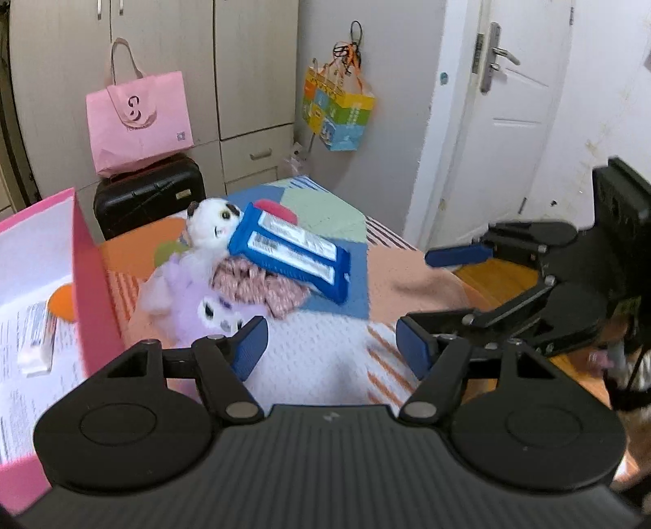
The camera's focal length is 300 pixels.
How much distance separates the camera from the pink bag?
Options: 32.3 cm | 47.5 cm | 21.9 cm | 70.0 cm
70.0 cm
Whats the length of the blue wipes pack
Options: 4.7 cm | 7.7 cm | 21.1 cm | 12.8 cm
12.8 cm
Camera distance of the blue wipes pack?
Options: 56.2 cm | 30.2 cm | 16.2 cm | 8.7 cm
30.2 cm
